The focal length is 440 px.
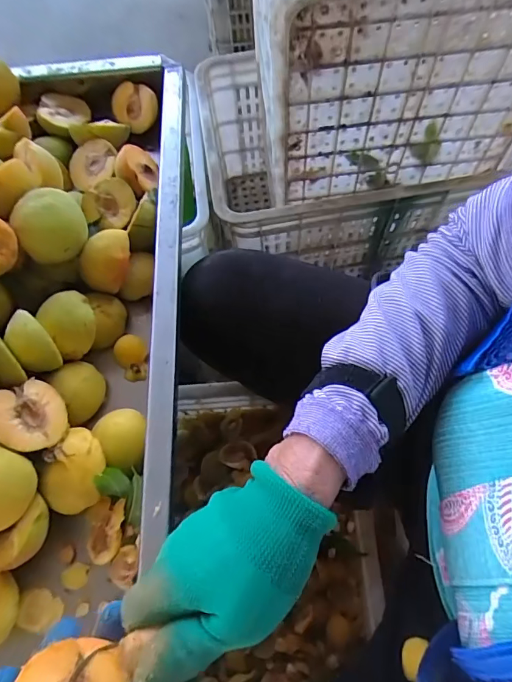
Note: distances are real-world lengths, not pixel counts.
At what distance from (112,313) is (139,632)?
0.260 m

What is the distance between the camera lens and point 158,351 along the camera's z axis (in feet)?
1.180

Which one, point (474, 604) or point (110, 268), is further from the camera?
point (110, 268)

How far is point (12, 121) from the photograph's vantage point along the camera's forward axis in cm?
45.0

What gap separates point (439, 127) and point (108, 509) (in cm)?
57.6

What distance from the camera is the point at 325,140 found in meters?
0.565

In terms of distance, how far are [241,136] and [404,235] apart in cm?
36.0

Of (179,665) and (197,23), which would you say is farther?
(197,23)

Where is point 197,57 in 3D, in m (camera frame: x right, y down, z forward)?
(-0.174, -0.839, 1.299)

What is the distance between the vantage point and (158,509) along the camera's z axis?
0.316 meters

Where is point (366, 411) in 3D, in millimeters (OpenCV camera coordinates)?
(61, 40, 244)

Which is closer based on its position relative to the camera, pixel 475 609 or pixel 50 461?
pixel 475 609

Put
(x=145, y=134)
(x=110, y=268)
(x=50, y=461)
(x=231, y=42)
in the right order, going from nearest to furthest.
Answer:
(x=50, y=461) < (x=110, y=268) < (x=145, y=134) < (x=231, y=42)

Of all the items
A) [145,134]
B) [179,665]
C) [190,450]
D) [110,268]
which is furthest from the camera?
[190,450]

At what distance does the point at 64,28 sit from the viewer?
4.595 ft

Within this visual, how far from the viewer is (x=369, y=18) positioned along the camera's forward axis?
42.0cm

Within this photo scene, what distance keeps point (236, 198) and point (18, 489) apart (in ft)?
2.346

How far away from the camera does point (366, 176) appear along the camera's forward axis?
63.1 cm

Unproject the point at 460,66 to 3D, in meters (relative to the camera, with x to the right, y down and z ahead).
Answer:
(0.223, -0.299, 0.479)

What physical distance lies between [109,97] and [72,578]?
0.490 meters

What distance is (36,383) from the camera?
1.145ft

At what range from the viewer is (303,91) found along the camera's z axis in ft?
1.620

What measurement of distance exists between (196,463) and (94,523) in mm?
212
